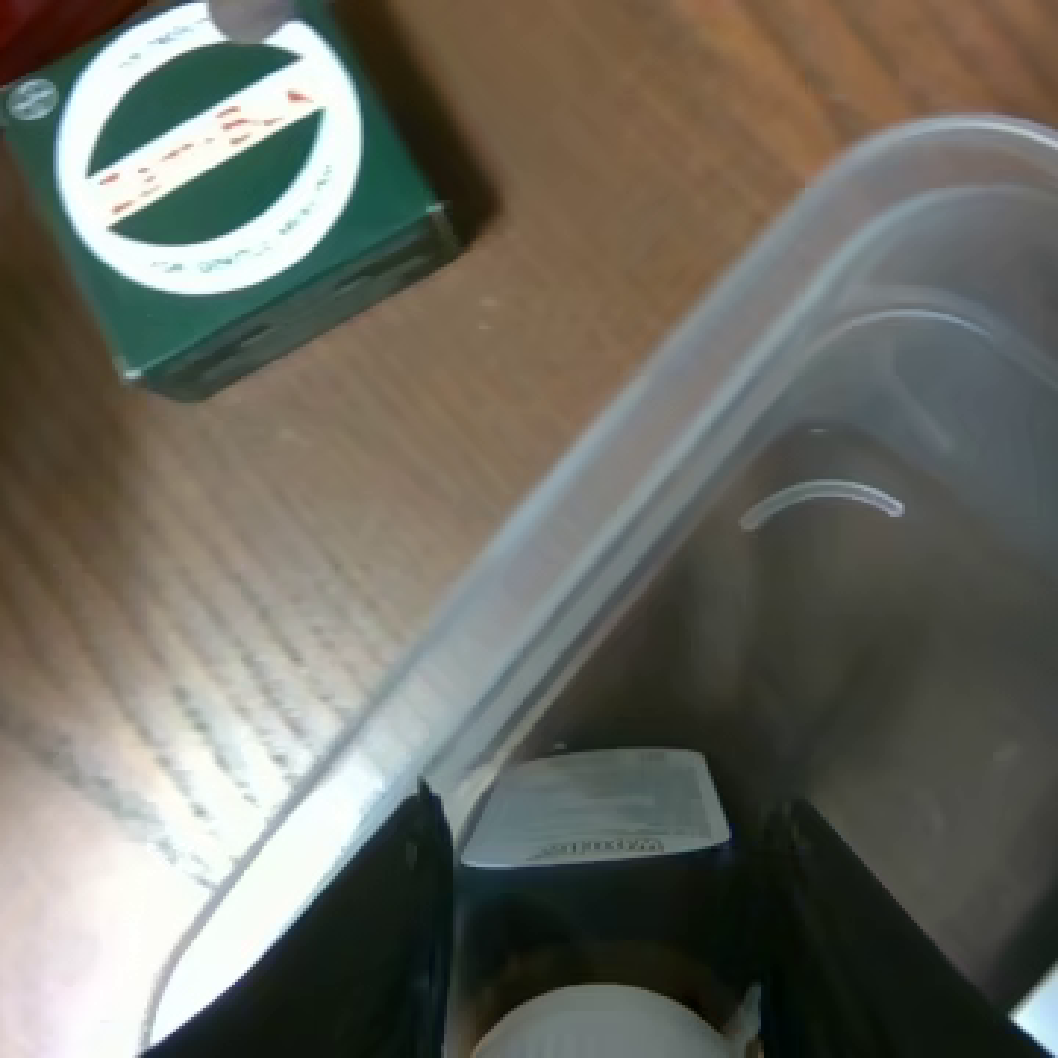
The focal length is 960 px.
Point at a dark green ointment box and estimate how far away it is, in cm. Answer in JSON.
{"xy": [242, 207], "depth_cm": 16.7}
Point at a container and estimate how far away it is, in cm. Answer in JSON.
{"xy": [1006, 515], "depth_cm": 18.4}
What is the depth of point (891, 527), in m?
0.185
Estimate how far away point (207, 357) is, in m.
0.174
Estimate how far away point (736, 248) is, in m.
0.191
